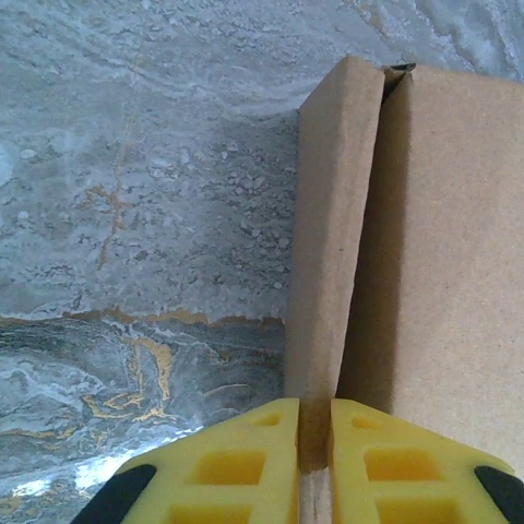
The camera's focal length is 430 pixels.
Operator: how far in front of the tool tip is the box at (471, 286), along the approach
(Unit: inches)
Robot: 0.9in
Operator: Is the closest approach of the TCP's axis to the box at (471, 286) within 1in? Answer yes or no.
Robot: No
